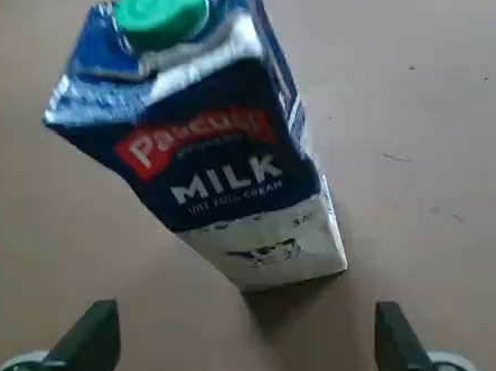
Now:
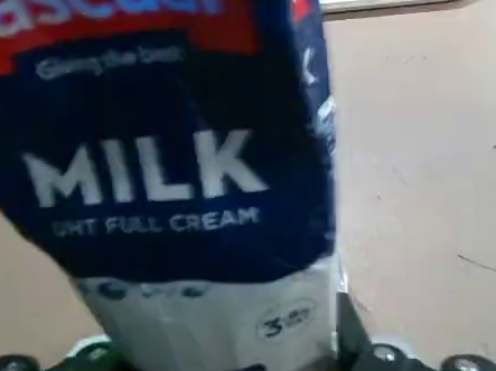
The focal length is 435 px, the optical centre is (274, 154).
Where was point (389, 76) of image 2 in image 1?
[334, 7]
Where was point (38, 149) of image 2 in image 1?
[176, 183]
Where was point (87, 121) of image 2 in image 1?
[196, 167]
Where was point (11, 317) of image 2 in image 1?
[97, 233]
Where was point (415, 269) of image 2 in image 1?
[356, 166]
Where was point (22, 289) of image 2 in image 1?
[96, 214]
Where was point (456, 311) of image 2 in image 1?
[380, 189]
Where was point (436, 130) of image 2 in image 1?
[370, 56]
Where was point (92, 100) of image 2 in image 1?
[197, 161]
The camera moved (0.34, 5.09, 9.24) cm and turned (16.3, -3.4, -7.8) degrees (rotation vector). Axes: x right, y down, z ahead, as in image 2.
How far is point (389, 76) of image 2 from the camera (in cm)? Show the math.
In image 1: (334, 7)
Lens distortion: small
With the camera's turn undone = (334, 7) rotated by (-16.3, 3.4, 7.8) degrees = (367, 146)
Disparity in y = 146 - 76 = 70 px
Pixels from centre = 146 - 154 = -8 px
Depth = (focal length * move down - pixels from centre * move ahead) / disparity = (435 * 5.09 - (-8) * 9.24) / 70 = (2214.15 - (-73.92)) / 70 = 2288.07 / 70 = 32.7 cm
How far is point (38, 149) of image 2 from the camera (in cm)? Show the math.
In image 1: (176, 183)
Lens distortion: small
With the camera's turn undone = (176, 183) rotated by (-16.3, 3.4, 7.8) degrees = (186, 299)
Disparity in y = 299 - 149 = 150 px
Pixels from centre = 299 - 154 = 145 px
Depth = (focal length * move down - pixels from centre * move ahead) / disparity = (435 * 5.09 - 145 * 9.24) / 150 = (2214.15 - 1339.8) / 150 = 874.35 / 150 = 5.8 cm
